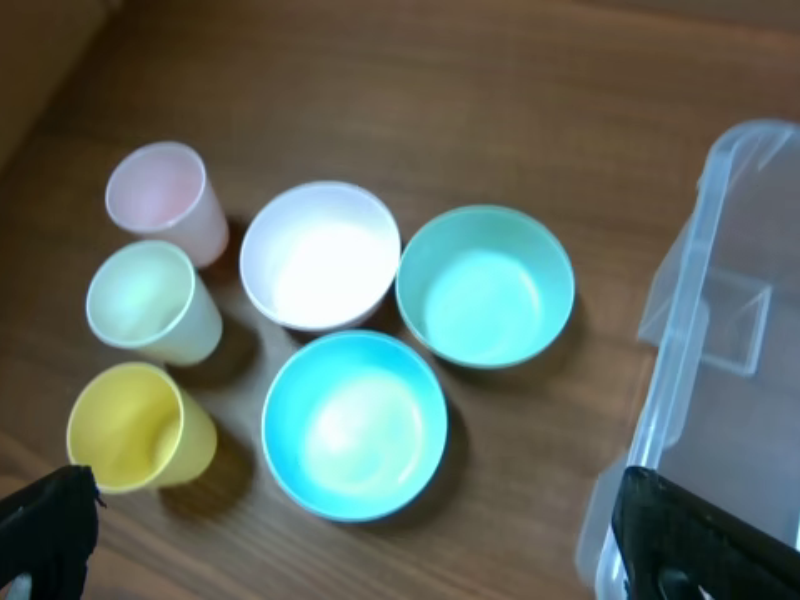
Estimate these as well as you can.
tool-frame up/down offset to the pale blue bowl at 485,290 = down by 10 cm
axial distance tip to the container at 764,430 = 21 cm
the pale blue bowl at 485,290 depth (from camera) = 42 cm
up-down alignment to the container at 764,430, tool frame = down by 16 cm
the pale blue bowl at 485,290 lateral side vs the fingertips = right
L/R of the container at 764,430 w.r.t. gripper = right
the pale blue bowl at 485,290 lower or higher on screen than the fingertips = higher
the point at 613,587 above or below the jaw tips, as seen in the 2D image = below
